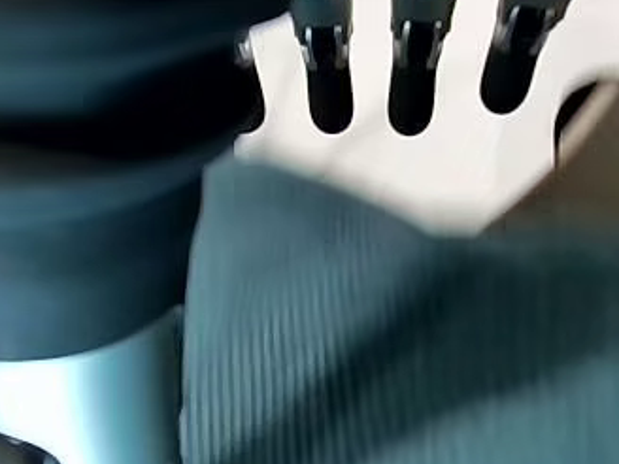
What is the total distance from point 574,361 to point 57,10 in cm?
10.1

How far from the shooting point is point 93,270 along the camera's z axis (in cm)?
6.2

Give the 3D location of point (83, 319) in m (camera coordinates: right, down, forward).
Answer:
(-0.025, 0.010, 0.066)

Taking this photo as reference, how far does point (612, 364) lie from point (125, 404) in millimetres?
82

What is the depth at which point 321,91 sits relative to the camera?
0.165 m

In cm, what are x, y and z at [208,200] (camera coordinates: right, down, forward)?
(-3.2, -1.0, 18.9)

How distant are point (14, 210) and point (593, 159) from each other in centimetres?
52.7

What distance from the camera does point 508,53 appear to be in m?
0.176

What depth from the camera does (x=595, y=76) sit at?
1.579ft

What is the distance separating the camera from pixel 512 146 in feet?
1.703

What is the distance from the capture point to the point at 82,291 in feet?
0.208

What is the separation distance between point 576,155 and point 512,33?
0.362m

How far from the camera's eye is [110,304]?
0.066m

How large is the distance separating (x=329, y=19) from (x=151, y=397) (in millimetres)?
100

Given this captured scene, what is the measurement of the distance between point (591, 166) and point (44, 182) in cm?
52.8

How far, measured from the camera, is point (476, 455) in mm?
109

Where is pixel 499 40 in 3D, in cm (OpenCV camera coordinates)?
(5.5, -5.6, 17.5)

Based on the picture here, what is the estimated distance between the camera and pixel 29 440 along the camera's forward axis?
78 mm
